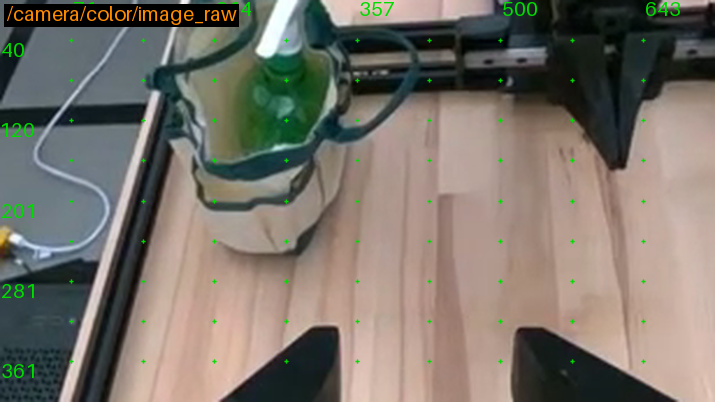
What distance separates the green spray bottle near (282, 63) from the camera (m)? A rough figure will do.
From the viewpoint of this photo, the green spray bottle near (282, 63) is 0.58 m away.
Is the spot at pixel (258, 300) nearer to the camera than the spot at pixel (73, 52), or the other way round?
Out of the spot at pixel (73, 52) and the spot at pixel (258, 300), closest to the camera is the spot at pixel (258, 300).
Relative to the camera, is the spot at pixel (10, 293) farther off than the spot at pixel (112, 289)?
Yep.
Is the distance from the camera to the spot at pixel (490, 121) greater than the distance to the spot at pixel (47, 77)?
Nope.
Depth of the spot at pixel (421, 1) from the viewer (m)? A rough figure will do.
From the look of it, the spot at pixel (421, 1) is 0.78 m from the camera.
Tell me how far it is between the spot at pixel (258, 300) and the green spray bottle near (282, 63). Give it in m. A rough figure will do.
The green spray bottle near (282, 63) lies at a distance from the spot at pixel (258, 300) of about 0.19 m.
